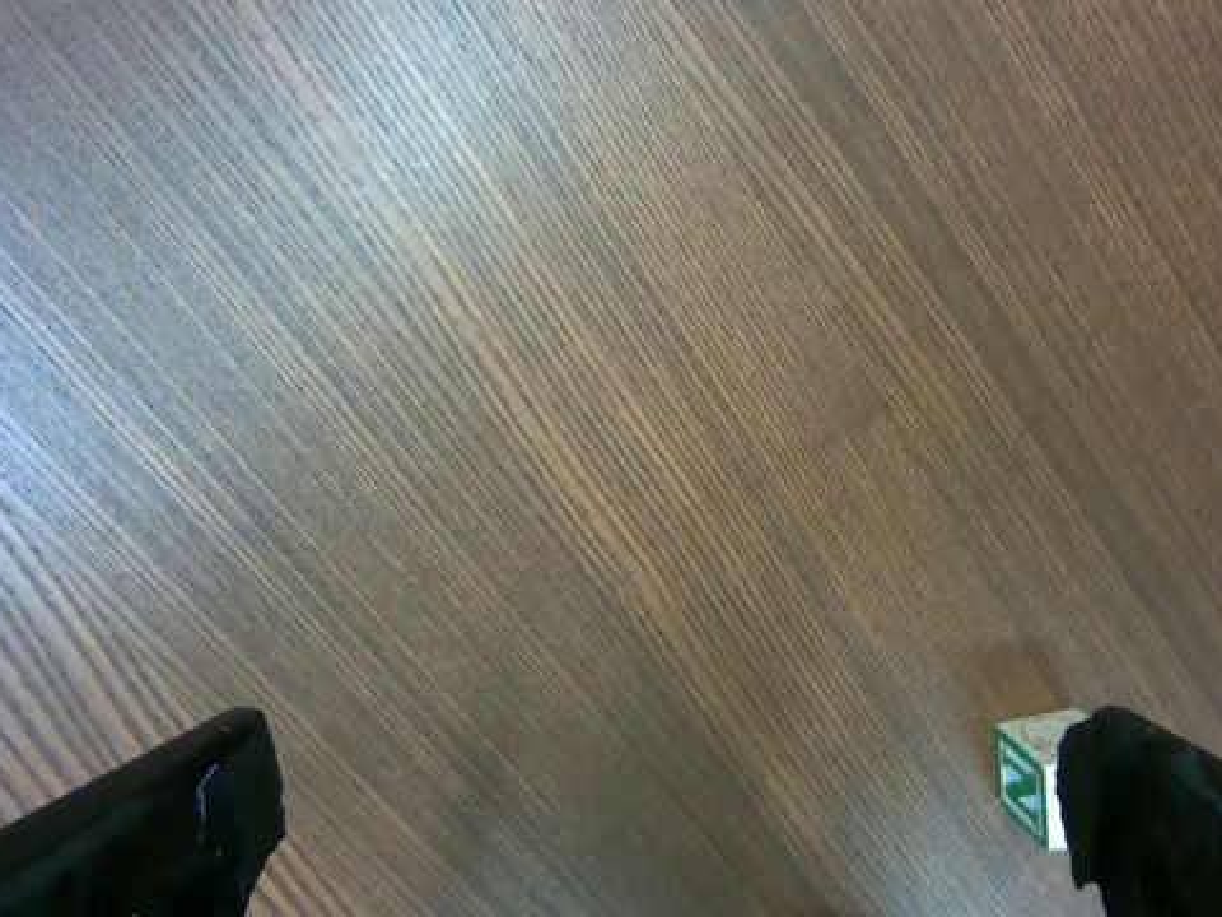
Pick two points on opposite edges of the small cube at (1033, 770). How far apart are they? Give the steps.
Physical size ~ 3.6 cm
Endpoints: (1025, 827), (1042, 714)
Size in pixels = sqrt((1042 - 1025)**2 + (827 - 714)**2) = 114 px
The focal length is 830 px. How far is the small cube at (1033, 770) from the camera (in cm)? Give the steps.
Distance from the camera = focal length * physical size / size in pixels = 830 * 3.6 / 114 = 26.2 cm
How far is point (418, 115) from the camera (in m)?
0.22
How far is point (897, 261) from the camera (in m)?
0.25
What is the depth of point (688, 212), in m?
0.24
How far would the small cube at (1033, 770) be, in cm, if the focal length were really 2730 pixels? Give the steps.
Distance from the camera = focal length * physical size / size in pixels = 2730 * 3.6 / 114 = 86.2 cm
